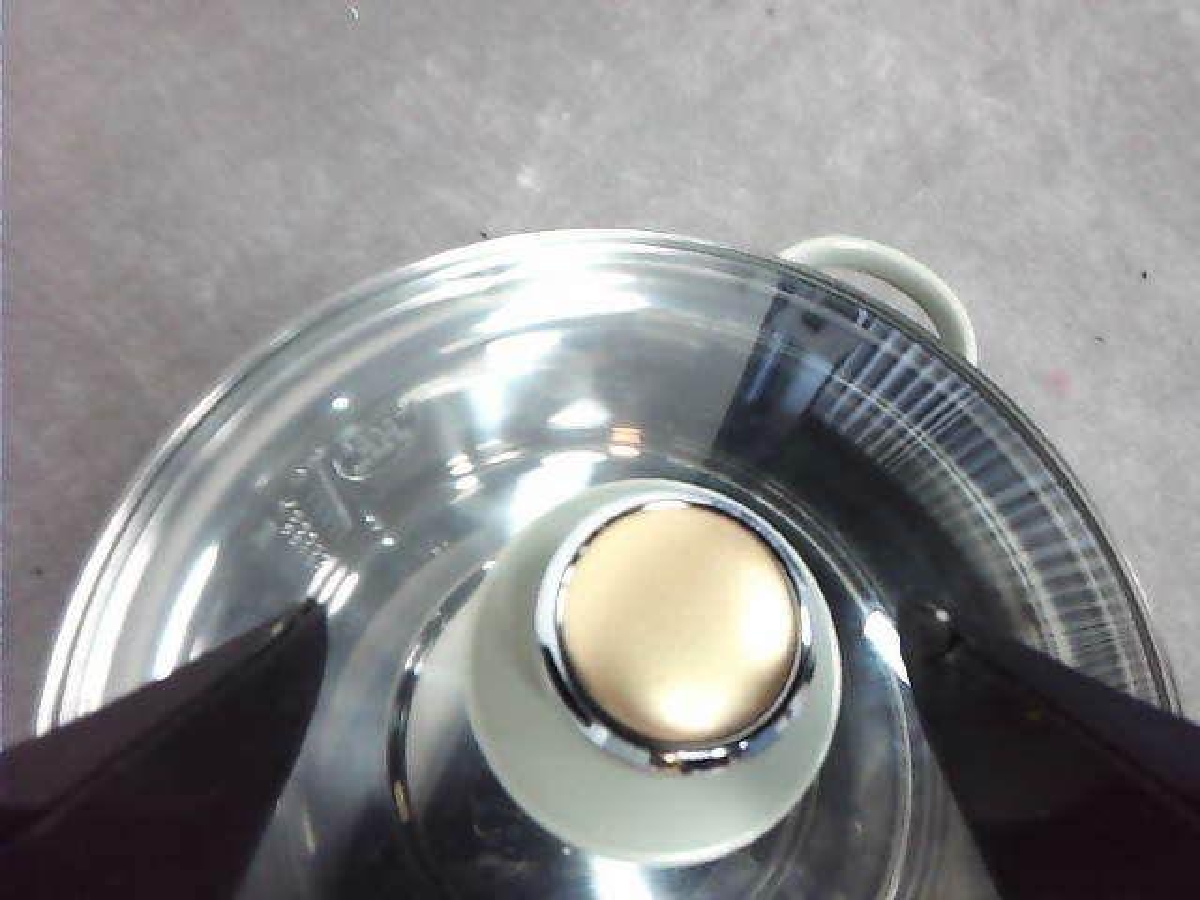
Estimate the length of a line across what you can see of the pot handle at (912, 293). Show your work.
Real size ~ 5.5 cm
Opposite edges: (813, 238), (972, 327)
Apparent size = sqrt((972 - 813)**2 + (327 - 238)**2) = 182 px
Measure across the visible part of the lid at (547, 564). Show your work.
Real size ~ 23.7 cm
Opposite edges: (89, 562), (1123, 568)
Apparent size = sqrt((1123 - 89)**2 + (568 - 562)**2) = 1034 px
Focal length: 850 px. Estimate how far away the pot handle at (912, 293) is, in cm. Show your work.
Depth = focal length * real size / apparent size = 850 * 5.5 / 182 = 25.7 cm
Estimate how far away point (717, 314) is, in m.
0.248
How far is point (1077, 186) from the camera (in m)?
0.453
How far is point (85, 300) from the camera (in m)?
0.369
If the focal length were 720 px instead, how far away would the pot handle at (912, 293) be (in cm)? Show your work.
Depth = focal length * real size / apparent size = 720 * 5.5 / 182 = 21.8 cm
